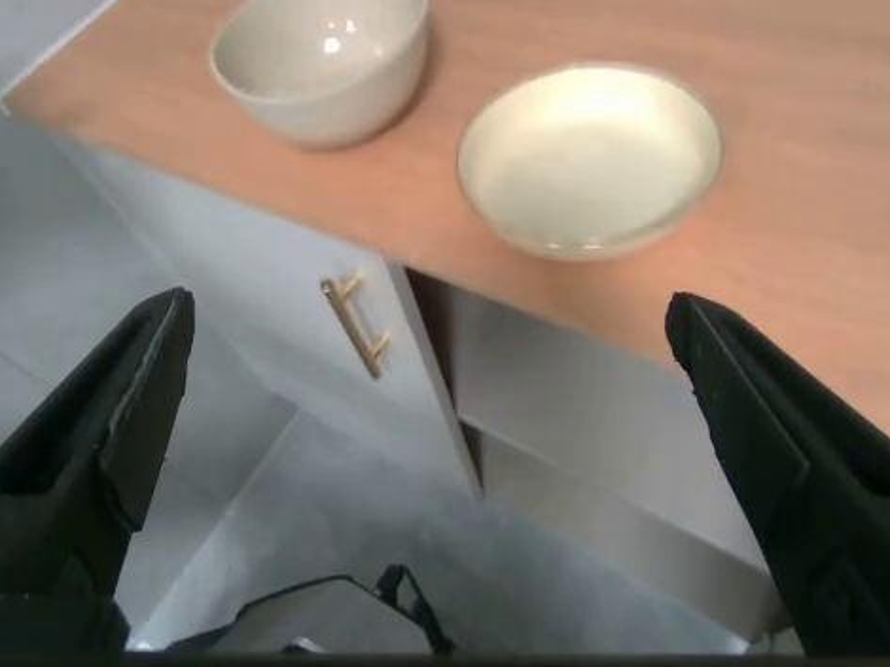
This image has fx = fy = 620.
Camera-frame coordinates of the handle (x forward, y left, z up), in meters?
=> (0.480, 0.039, 0.021)
